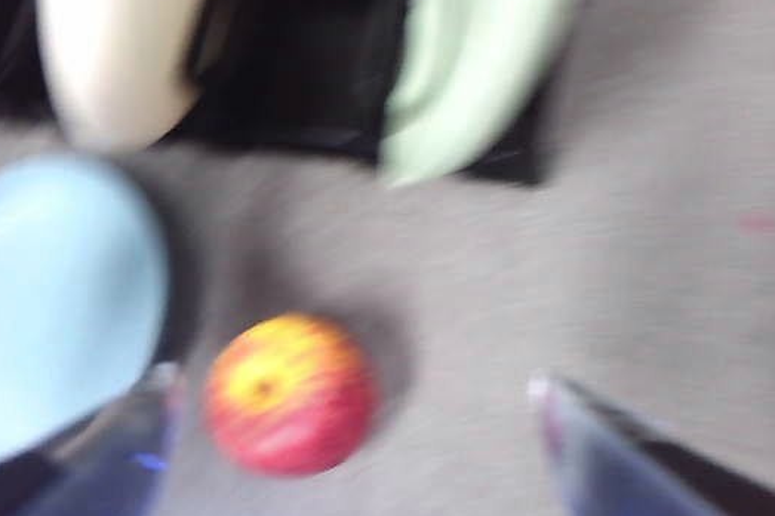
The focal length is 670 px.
In the wrist-mounted camera's picture, how far above or below the tool's aim does the apple appear in centimeters? Roughly is fine. Leave out the unit. Use signs: + is up.

-8

In gripper-forward terms, how far away is the apple from the tips in centimeters? Roughly is fine. Leave out the unit.

12

how far ahead of the gripper tips is the plate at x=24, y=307 along its axis
(in centimeters) Roughly is fine. Leave out the unit.

26

Is the apple to the gripper's left or to its right?

left

